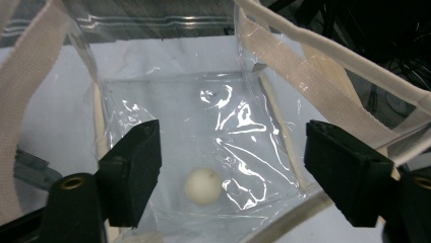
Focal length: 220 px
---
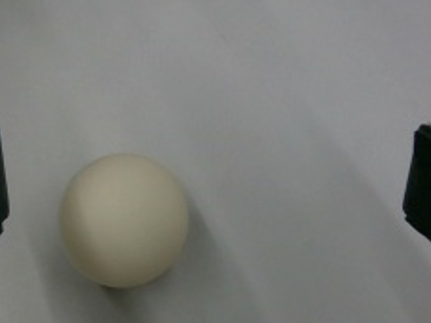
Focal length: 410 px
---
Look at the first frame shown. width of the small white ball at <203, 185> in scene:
0.044 meters
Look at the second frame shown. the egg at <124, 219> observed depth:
0.114 meters
